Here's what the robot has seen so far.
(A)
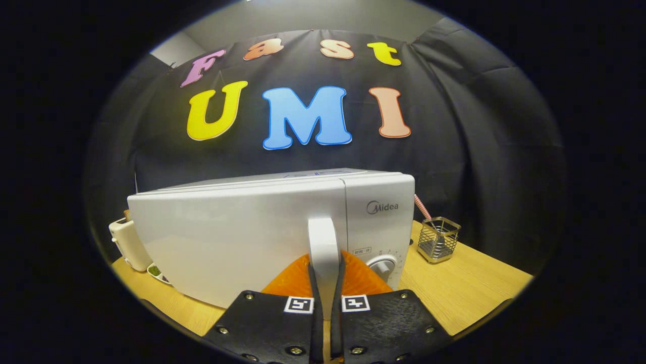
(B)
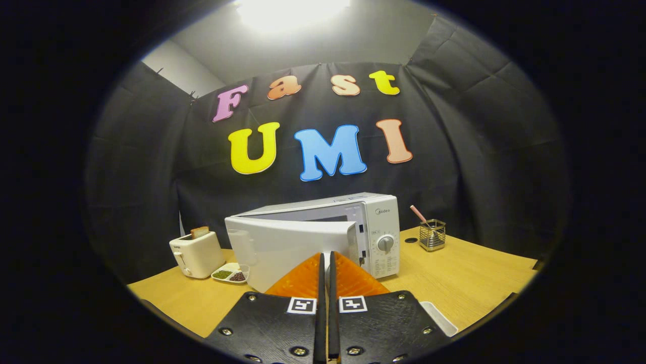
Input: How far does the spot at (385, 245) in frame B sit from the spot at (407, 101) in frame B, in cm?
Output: Around 99 centimeters
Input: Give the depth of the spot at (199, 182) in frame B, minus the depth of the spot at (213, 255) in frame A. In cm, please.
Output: 67 centimeters
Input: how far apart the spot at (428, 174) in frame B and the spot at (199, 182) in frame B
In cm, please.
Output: Around 135 centimeters
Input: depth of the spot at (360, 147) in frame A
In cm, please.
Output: Around 60 centimeters
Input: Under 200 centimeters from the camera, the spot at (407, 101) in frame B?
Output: Yes
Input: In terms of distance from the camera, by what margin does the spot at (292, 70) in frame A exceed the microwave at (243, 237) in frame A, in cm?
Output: Around 40 centimeters
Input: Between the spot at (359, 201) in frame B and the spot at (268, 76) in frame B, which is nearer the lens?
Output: The spot at (359, 201) in frame B
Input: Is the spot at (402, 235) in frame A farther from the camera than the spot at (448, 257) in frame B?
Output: No
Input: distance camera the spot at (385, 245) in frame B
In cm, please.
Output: Around 34 centimeters
